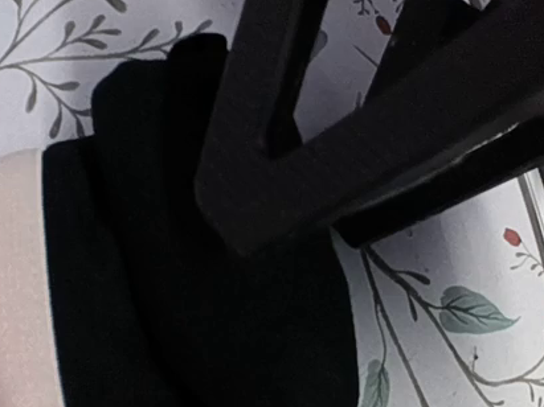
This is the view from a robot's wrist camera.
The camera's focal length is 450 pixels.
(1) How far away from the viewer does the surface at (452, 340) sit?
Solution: ~12.5 cm
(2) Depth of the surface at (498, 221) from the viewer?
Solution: ~14.0 cm
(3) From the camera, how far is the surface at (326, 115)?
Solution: ~13.2 cm
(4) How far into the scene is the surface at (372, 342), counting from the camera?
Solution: ~11.8 cm
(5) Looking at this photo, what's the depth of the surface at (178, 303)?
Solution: ~7.6 cm
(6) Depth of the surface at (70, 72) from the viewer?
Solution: ~11.5 cm
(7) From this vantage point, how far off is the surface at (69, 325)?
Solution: ~7.0 cm
